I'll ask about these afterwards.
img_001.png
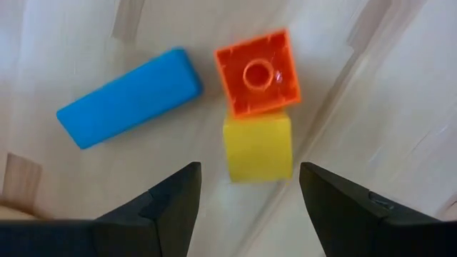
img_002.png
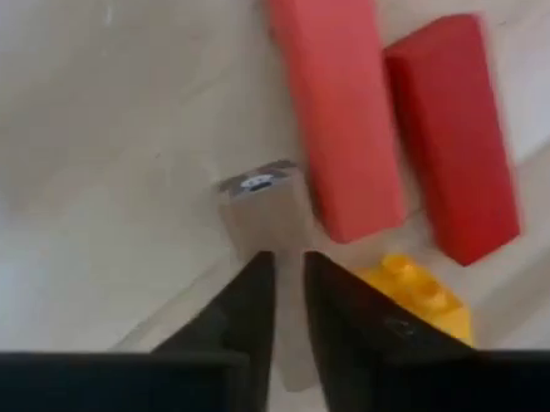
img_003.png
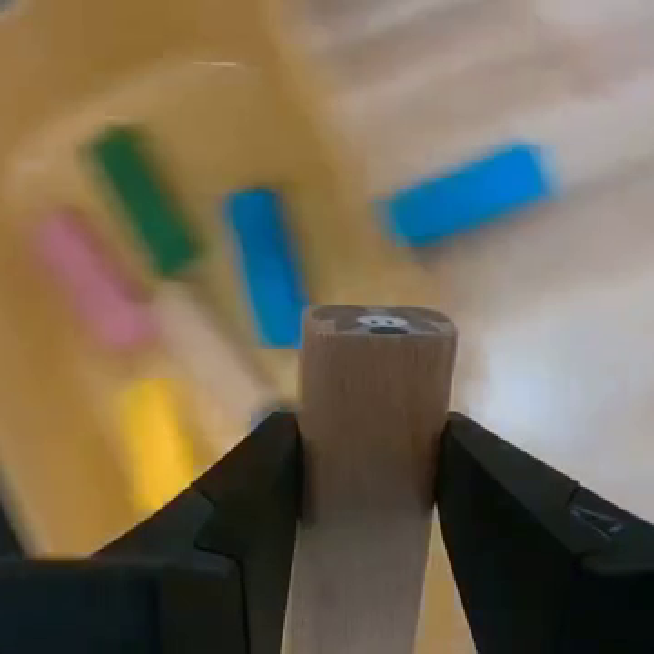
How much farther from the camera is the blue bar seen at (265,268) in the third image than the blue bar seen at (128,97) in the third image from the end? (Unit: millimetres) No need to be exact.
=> 166 millimeters
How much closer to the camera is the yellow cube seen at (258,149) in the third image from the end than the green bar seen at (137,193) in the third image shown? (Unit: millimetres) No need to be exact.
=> 185 millimeters
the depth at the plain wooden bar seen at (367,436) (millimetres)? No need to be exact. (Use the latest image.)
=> roughly 95 millimeters
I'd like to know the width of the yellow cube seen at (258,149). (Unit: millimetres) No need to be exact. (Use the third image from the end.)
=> roughly 29 millimeters
